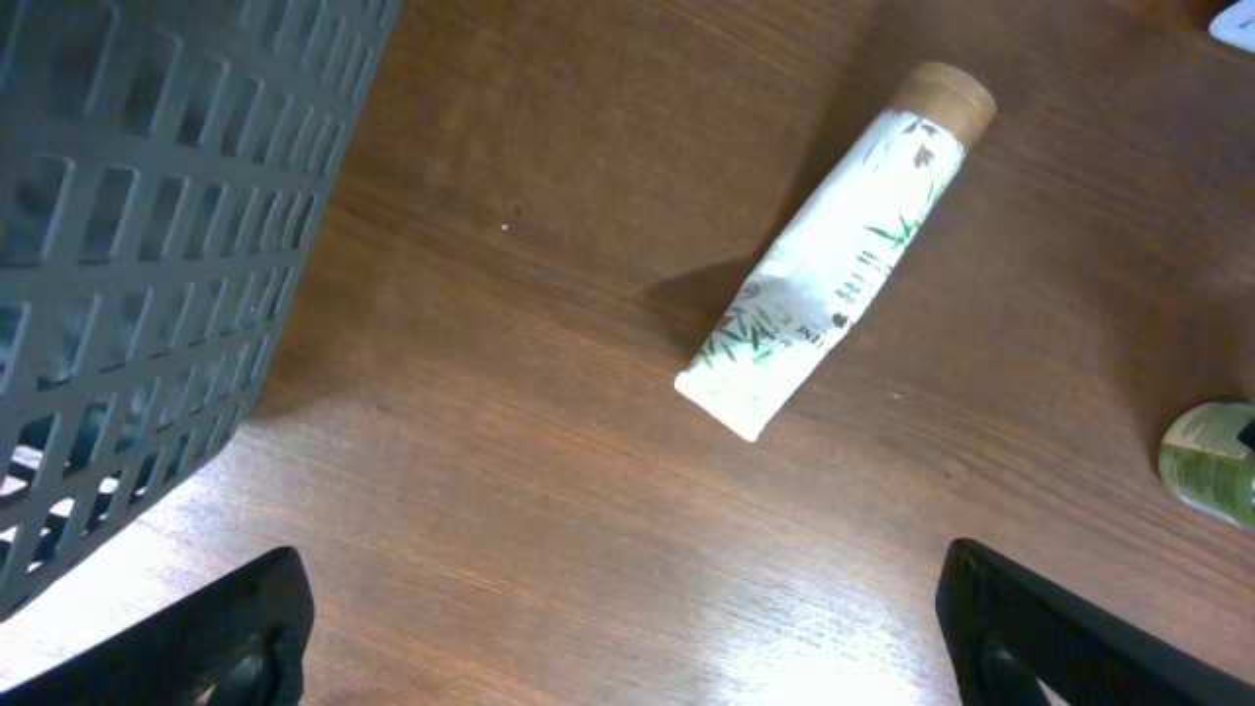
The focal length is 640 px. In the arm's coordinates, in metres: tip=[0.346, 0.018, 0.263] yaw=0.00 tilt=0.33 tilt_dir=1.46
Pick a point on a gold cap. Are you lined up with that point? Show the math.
Gold cap: at (944, 95)
Going straight down, the gripper lands at: (610, 353)
Error right in the image ≈ 0.159 m
Error up in the image ≈ 0.132 m
Image right, in the arm's axes = (cos(yaw), sin(yaw)) = (cos(0.00), sin(0.00)) = (1.000, 0.000)
Image up, in the arm's axes = (-sin(yaw), cos(yaw)) = (0.000, 1.000)
Move = error right * image right + error up * image up = 0.159 * (1.000, 0.000) + 0.132 * (0.000, 1.000) = (0.159, 0.132) m
New position = tip + move = (0.346, 0.018) + (0.159, 0.132) = (0.505, 0.150) m
Length of the move = sqrt(0.159^2 + 0.132^2) = 0.207 m
Lined up (within 0.02 m)? 0.207 >= 0.02, so no
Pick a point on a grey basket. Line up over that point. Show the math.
Grey basket: at (181, 100)
Going straight down, the gripper lands at: (610, 353)
Error right in the image ≈ -0.123 m
Error up in the image ≈ 0.093 m
Image right, in the arm's axes = (cos(yaw), sin(yaw)) = (cos(0.00), sin(0.00)) = (1.000, 0.000)
Image up, in the arm's axes = (-sin(yaw), cos(yaw)) = (0.000, 1.000)
Move = error right * image right + error up * image up = -0.123 * (1.000, 0.000) + 0.093 * (0.000, 1.000) = (-0.123, 0.093) m
New position = tip + move = (0.346, 0.018) + (-0.123, 0.093) = (0.223, 0.111) m
Length of the move = sqrt((-0.123)^2 + 0.093^2) = 0.154 m
Lined up already (within 0.02 m)? 0.154 >= 0.02, so no
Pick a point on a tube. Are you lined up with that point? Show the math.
Tube: at (812, 285)
Going straight down, the gripper lands at: (610, 353)
Error right in the image ≈ 0.106 m
Error up in the image ≈ 0.040 m
Image right, in the arm's axes = (cos(yaw), sin(yaw)) = (cos(0.00), sin(0.00)) = (1.000, 0.000)
Image up, in the arm's axes = (-sin(yaw), cos(yaw)) = (0.000, 1.000)
Move = error right * image right + error up * image up = 0.106 * (1.000, 0.000) + 0.040 * (0.000, 1.000) = (0.106, 0.040) m
New position = tip + move = (0.346, 0.018) + (0.106, 0.040) = (0.452, 0.058) m
Length of the move = sqrt(0.106^2 + 0.040^2) = 0.113 m
Lined up (within 0.02 m)? 0.113 >= 0.02, so no
